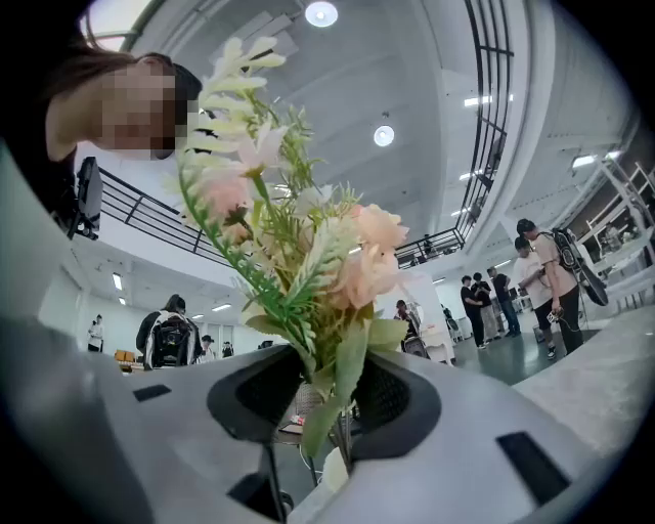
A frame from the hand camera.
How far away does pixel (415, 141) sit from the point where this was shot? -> It's roughly 3.10 meters from the lens.
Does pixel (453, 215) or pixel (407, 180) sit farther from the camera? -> Pixel (453, 215) is further away.
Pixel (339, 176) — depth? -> Depth: 4.46 meters.
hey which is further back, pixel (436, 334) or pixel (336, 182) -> It's pixel (336, 182).
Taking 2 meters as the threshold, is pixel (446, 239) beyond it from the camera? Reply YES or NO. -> YES
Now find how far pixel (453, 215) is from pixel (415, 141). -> They're about 3.57 meters apart.
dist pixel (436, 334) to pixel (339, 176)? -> Somewhere around 4.89 meters.
